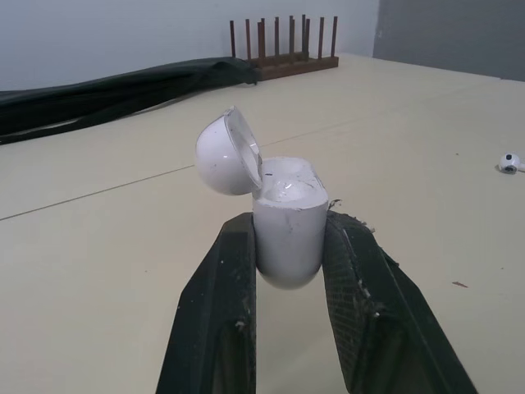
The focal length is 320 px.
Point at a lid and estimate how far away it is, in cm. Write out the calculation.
Location: (228, 160)
Edge pixels: (212, 123), (243, 194)
Size in pixels = √((243 - 212)² + (194 - 123)²) = 77 px
Real size ≈ 2.0 cm
Distance = focal length · real size / size in pixels = 320 · 2.0 / 77 = 8.3 cm
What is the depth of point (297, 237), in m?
0.082
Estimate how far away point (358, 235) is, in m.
0.076
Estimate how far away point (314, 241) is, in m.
0.085
